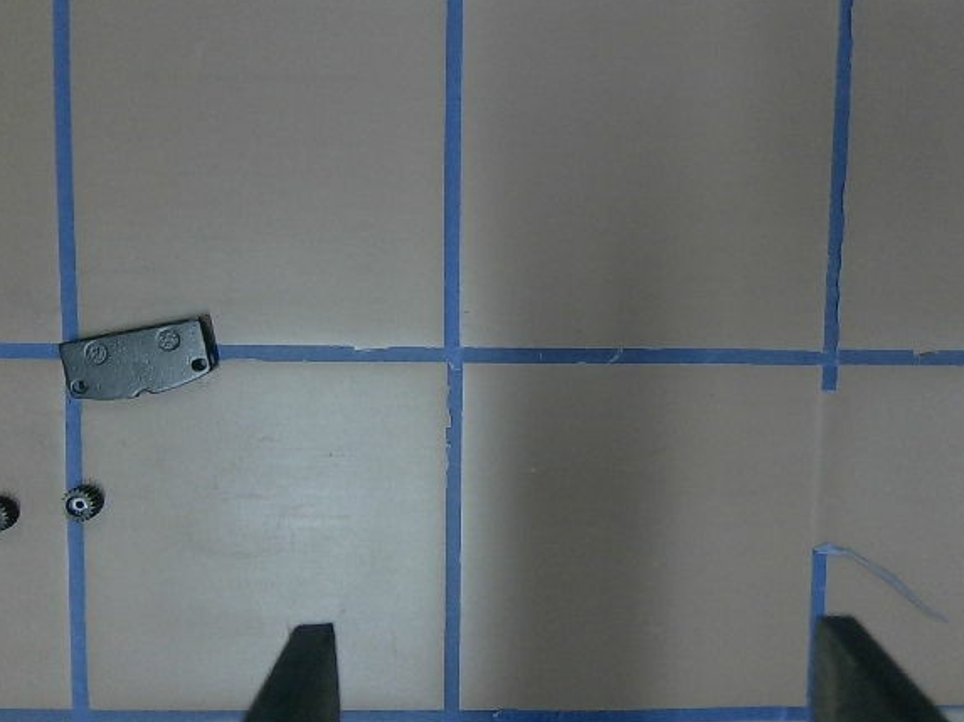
Operator check: the plate at column 137, row 361 left or right of TCP?
Left.
Tell me the along-axis distance from the gripper's tips to the plate at column 137, row 361.
About 32.3 centimetres.
Which direction, up or down in its own view, must the hand go to point right at the plate at column 137, row 361?
Up.
